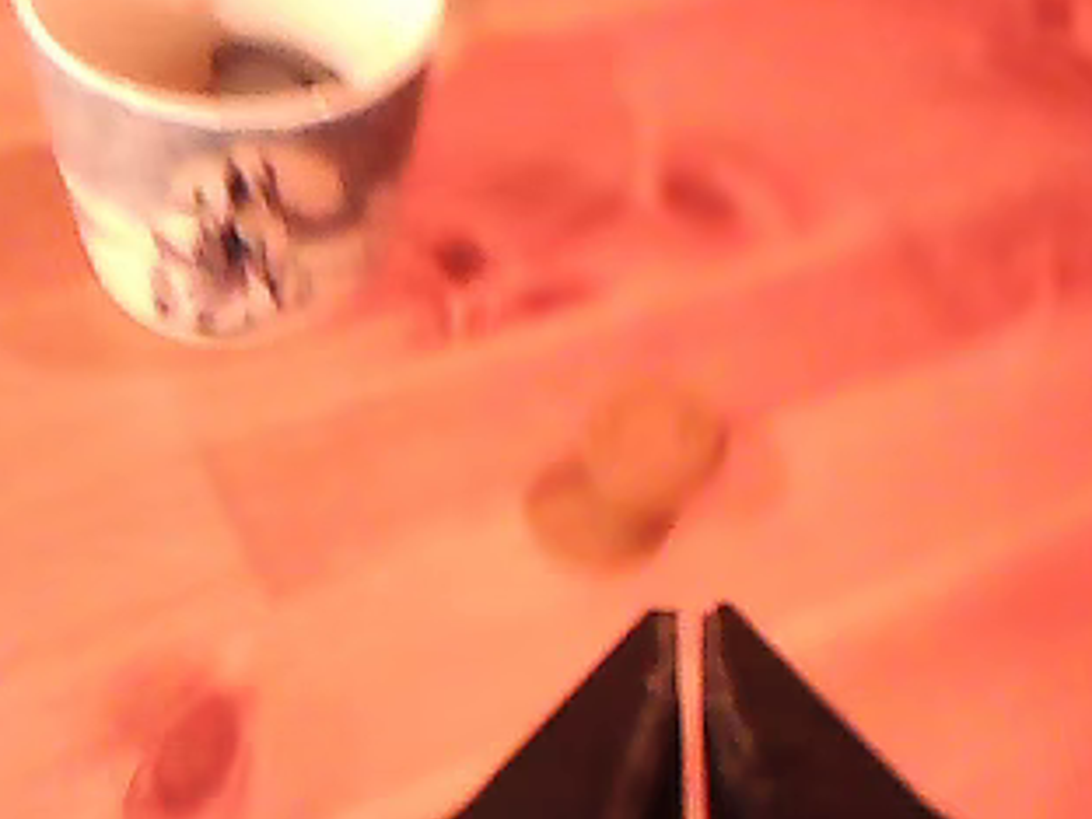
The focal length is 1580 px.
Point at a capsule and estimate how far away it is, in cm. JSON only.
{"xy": [635, 460], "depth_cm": 31.9}
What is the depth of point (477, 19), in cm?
43.9
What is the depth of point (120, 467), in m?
0.335
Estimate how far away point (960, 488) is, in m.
0.369
